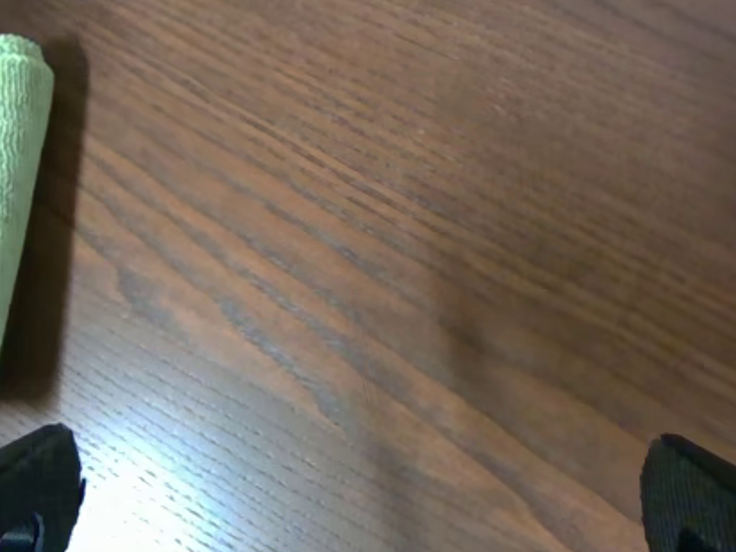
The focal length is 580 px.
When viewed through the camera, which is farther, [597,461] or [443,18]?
[443,18]

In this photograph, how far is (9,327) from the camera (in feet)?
0.75

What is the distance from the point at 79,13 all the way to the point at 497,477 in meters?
0.26

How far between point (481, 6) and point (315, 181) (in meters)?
0.10

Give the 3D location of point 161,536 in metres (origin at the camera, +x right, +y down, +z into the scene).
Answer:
(-0.076, 0.096, 0.212)

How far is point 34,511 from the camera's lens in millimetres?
83

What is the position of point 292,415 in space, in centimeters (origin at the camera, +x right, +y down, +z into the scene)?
(-2.8, 5.2, 21.7)

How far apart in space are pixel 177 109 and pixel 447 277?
132mm

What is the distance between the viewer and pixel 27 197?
22.0cm

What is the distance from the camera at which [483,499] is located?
0.21m

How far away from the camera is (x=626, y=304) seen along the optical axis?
8.54 inches

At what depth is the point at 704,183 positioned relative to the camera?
223 millimetres

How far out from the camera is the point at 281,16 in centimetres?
24.5

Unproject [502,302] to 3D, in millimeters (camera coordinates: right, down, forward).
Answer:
(51, 10, 219)

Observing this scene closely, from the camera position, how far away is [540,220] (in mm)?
224

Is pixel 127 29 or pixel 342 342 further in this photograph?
pixel 127 29

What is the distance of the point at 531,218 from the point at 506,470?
0.09 meters

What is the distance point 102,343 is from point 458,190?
0.15 metres

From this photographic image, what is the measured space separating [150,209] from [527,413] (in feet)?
0.55

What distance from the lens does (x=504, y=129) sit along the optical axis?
9.09 inches
